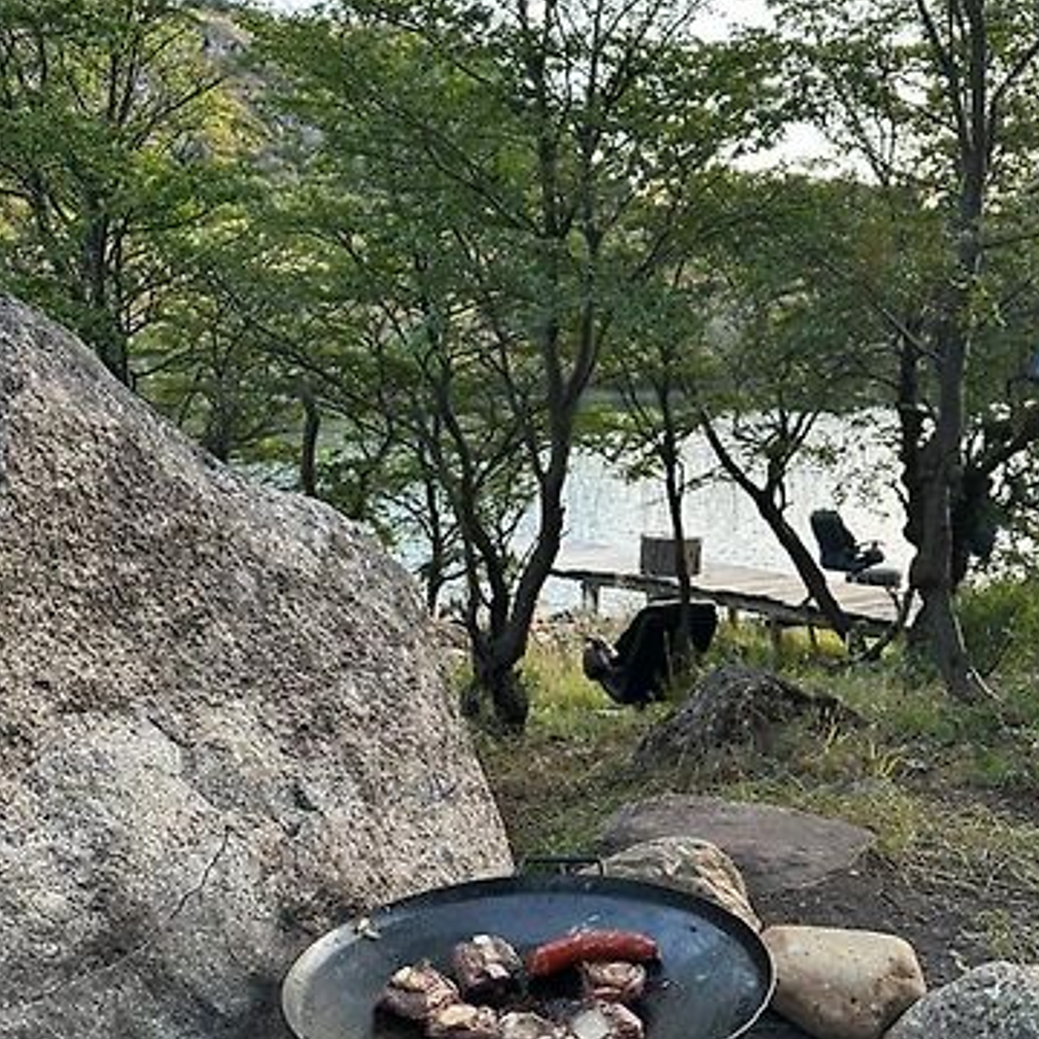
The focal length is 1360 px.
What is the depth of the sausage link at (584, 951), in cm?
214.3
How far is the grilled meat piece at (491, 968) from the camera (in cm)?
209.0
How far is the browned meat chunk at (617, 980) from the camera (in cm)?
208.8
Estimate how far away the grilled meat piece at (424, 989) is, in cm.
199.6
